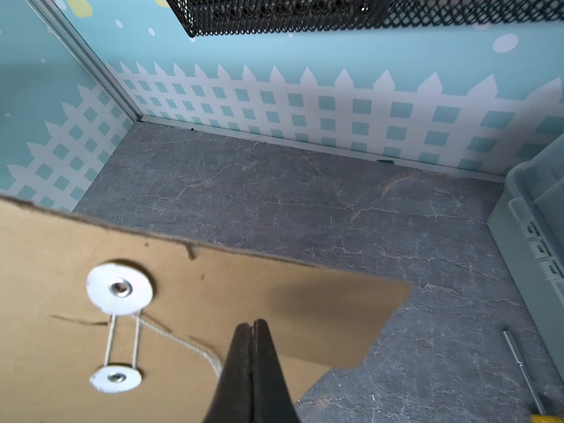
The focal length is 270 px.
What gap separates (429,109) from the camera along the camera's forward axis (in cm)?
42.8

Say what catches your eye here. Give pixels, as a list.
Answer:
- string (173, 337)

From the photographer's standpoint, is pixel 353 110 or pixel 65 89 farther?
pixel 65 89

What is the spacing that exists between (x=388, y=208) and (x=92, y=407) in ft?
1.476

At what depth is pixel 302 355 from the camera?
0.433 ft

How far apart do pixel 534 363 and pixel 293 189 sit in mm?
380

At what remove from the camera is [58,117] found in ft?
1.904

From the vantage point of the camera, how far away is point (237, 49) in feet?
1.486

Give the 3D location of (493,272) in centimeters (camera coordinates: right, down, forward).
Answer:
(28.7, 7.7, 40.8)

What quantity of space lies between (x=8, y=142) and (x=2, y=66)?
14.8cm

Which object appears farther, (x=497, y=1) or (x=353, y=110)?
(x=353, y=110)

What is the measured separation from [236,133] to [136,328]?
0.581m

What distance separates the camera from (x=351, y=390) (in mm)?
376

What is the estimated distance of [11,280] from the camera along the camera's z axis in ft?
0.290

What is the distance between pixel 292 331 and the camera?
0.122 meters

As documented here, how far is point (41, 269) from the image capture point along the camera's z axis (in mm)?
88

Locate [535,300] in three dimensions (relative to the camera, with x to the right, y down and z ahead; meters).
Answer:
(0.292, 0.095, 0.353)

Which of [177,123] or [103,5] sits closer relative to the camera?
[103,5]
